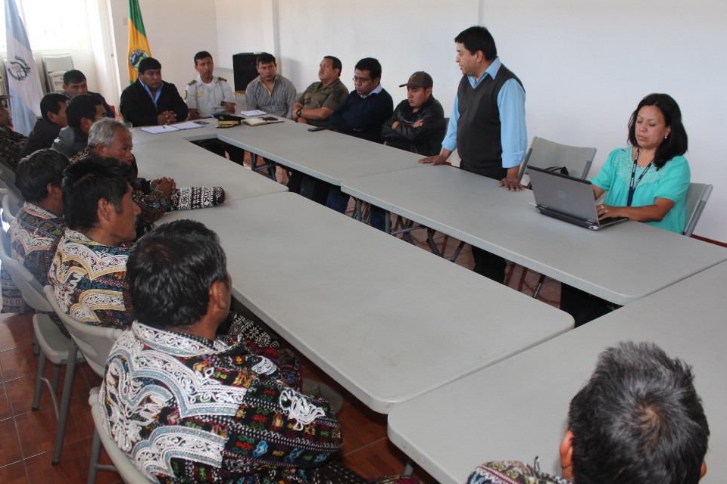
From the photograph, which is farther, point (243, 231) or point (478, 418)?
point (243, 231)

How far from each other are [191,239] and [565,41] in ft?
14.3

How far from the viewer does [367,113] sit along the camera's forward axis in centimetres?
449

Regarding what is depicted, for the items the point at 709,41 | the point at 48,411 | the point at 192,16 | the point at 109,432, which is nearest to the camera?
the point at 109,432

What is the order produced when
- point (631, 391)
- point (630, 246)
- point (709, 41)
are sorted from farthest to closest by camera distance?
point (709, 41)
point (630, 246)
point (631, 391)

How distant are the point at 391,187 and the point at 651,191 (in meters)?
1.18

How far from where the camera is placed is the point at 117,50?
30.4 ft

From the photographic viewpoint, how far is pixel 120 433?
3.87 feet

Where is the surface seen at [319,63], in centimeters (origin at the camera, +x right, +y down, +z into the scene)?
(-58, -234, 760)

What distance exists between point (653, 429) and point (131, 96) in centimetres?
496

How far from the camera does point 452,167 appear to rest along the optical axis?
3341mm

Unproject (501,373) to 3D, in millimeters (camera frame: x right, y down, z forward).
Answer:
(338, 323, 1422)

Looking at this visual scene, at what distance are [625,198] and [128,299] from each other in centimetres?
210

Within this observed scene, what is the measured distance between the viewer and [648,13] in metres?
4.21

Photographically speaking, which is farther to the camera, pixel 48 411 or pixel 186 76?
pixel 186 76

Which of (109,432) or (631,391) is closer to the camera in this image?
(631,391)

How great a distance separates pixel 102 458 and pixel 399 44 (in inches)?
206

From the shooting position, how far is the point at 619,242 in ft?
7.27

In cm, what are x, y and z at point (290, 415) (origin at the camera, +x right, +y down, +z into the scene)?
(-15, 35, 118)

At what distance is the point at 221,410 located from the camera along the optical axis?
3.63 ft

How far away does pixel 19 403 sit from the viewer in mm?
2617

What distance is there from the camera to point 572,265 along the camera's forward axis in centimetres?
200

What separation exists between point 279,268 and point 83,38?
33.1ft
